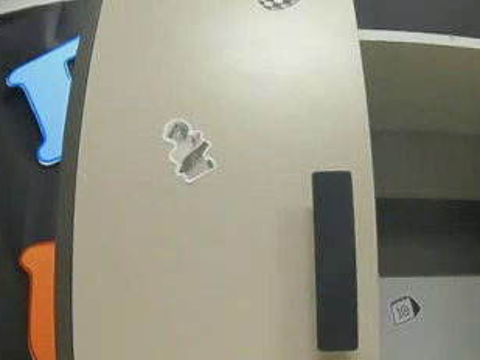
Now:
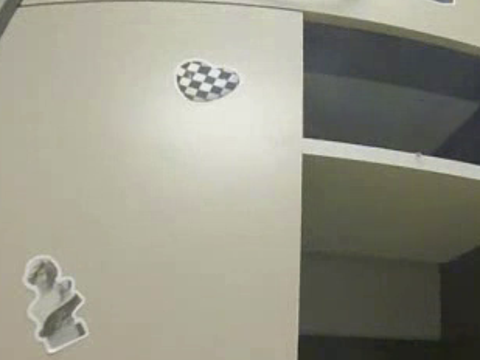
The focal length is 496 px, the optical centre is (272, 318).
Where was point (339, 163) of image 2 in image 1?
[389, 46]
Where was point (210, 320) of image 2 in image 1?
[306, 154]
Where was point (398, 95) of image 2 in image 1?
out of view
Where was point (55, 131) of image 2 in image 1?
[171, 42]
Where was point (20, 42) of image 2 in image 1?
out of view
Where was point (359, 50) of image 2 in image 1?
out of view
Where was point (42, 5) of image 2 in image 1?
out of view
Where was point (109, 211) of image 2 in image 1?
[223, 90]
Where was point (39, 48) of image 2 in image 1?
out of view
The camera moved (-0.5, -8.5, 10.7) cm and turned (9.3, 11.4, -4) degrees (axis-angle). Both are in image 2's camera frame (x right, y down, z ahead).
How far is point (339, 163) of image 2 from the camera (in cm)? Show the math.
Match in image 1: (389, 46)
Lens distortion: too large to triangulate
Estimated depth ≈ 33.4 cm
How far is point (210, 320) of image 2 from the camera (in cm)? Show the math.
Match in image 1: (306, 154)
Lens distortion: too large to triangulate
Estimated depth ≈ 27.8 cm
